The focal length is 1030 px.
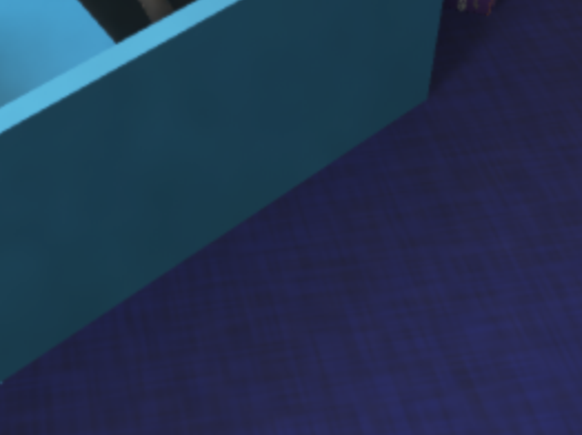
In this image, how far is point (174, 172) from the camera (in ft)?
1.405

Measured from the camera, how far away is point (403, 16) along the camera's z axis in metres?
0.494

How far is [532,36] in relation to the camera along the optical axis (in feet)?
1.943

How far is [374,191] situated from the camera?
50.3 cm

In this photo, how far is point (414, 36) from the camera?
51.1 cm
